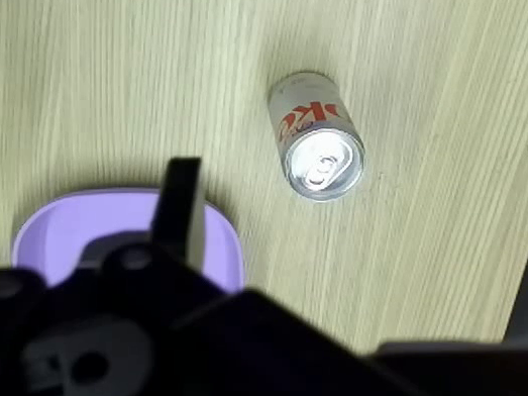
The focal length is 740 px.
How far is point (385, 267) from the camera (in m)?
0.65
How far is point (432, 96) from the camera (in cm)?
58.6
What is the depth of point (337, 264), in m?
0.64
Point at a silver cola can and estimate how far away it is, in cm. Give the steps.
Pixel: (322, 152)
Edges: (278, 150), (351, 121)
Span in the image = sqrt((351 - 278)**2 + (150 - 121)**2) = 79 px
Physical span ~ 5.2 cm
Distance = focal length * physical span / span in the image = 740 * 5.2 / 79 = 48.7 cm
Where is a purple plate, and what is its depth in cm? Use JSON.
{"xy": [89, 215], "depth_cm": 60.5}
